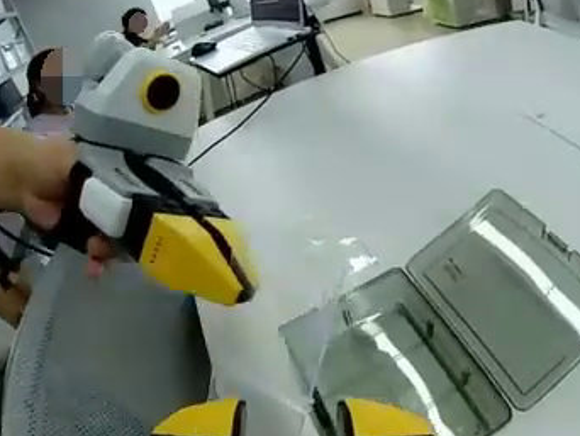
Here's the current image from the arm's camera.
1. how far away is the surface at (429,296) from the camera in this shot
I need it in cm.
26.7 cm from the camera.
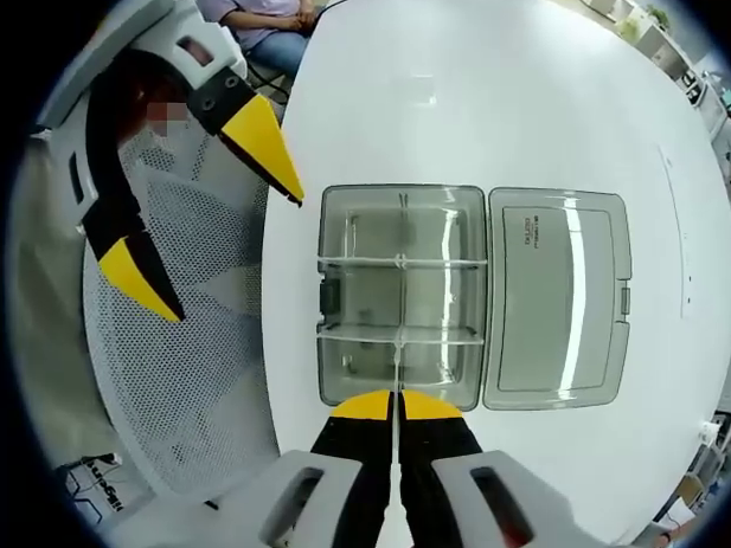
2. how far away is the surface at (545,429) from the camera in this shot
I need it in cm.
17.3 cm from the camera.
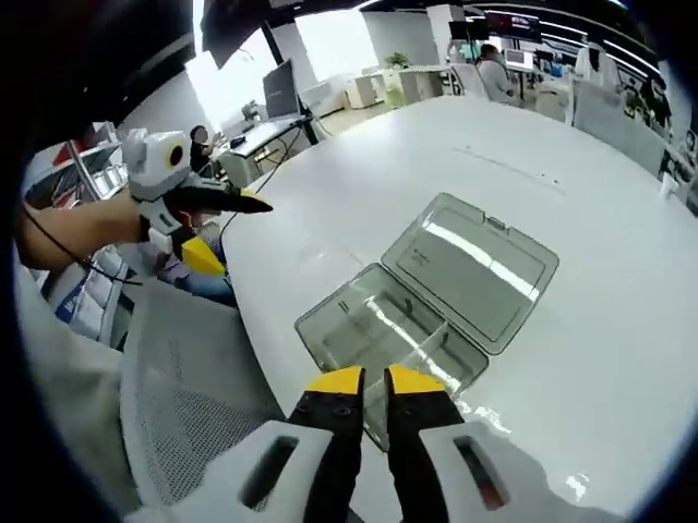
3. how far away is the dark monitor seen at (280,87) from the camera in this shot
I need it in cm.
65.4 cm from the camera.
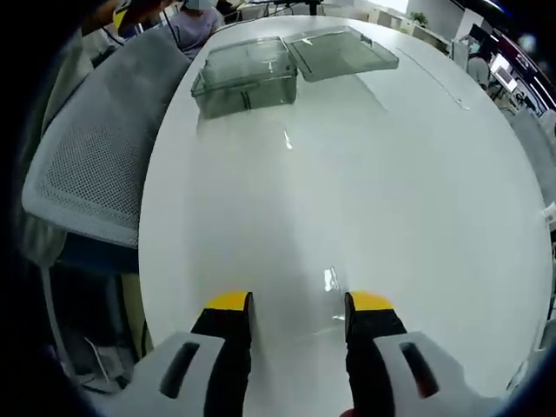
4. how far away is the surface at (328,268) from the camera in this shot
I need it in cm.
13.0 cm from the camera.
